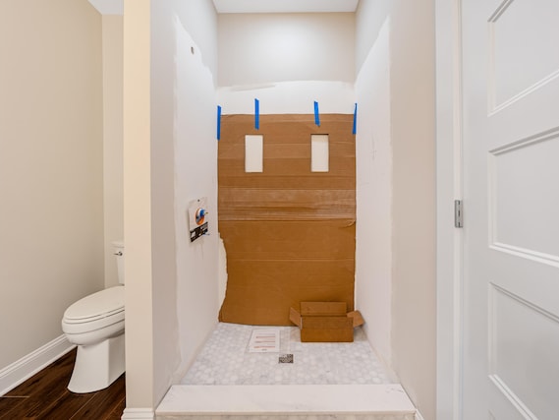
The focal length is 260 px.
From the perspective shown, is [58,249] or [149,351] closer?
[149,351]

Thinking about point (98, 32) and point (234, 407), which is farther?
point (98, 32)

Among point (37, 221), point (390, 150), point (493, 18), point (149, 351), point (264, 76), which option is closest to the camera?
point (493, 18)

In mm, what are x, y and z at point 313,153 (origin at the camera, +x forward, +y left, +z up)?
(2293, -309, 491)

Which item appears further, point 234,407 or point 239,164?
point 239,164

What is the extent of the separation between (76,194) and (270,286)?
172 centimetres

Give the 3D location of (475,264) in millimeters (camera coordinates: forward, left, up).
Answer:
(835, -645, -178)

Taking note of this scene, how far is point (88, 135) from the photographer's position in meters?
2.27

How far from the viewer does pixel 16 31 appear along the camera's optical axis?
172 cm

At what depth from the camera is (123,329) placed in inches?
66.5

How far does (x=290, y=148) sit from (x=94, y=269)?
196 cm

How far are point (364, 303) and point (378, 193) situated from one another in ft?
2.90

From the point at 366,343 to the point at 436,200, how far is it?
1351 millimetres

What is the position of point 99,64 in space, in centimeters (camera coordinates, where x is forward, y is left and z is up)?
(237, 156, 127)

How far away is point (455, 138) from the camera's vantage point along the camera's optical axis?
90 cm

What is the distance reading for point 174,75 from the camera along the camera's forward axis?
1.50m

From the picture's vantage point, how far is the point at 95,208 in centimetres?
233

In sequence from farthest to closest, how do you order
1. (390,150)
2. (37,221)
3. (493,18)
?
(37,221), (390,150), (493,18)

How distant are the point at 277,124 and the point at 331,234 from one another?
107 cm

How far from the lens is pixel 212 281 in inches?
86.2

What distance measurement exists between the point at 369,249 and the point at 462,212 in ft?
3.35

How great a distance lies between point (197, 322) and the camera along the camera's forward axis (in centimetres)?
186

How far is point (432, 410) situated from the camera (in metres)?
1.04
